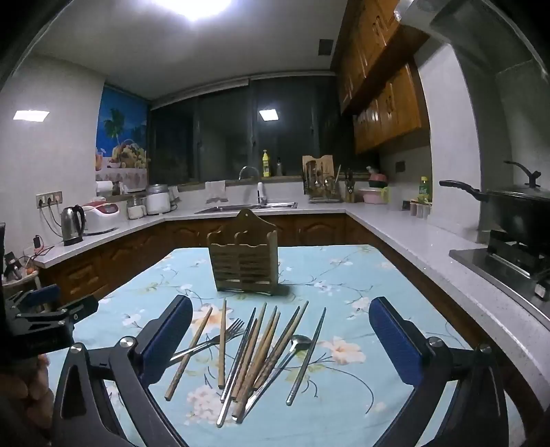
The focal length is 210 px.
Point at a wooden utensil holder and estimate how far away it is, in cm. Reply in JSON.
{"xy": [243, 247], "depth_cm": 44.4}
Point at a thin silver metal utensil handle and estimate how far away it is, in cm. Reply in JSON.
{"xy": [295, 388], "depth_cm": 21.3}
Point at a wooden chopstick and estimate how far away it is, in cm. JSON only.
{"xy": [174, 382], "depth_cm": 21.0}
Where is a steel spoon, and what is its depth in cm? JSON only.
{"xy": [298, 342], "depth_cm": 30.2}
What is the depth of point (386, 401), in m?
0.168
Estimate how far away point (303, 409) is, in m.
0.180
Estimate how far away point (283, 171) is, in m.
2.055
